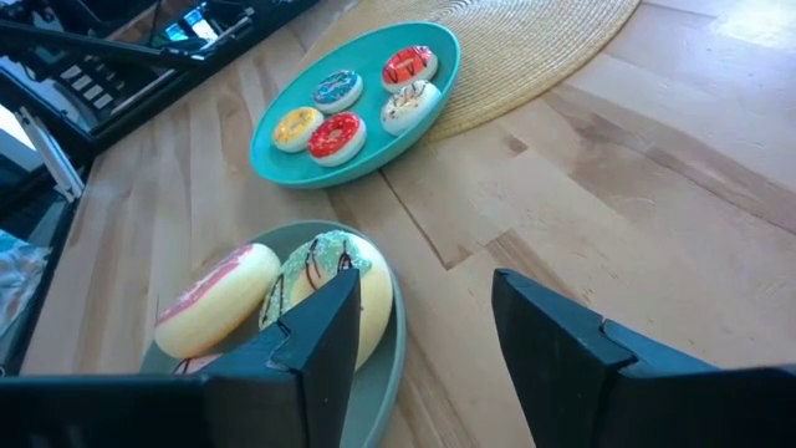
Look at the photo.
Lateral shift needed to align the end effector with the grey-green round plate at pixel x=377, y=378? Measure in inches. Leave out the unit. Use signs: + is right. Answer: -0.8
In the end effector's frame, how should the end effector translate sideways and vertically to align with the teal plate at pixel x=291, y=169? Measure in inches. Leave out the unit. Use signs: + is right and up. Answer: -4.0, -0.9
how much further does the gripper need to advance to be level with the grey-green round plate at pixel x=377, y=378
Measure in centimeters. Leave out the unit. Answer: 6.5
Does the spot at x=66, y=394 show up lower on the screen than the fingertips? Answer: yes
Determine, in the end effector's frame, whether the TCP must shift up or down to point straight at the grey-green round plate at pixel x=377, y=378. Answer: down
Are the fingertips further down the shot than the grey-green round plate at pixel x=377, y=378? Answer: no
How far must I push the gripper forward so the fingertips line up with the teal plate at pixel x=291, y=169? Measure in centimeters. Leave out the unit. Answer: 24.6
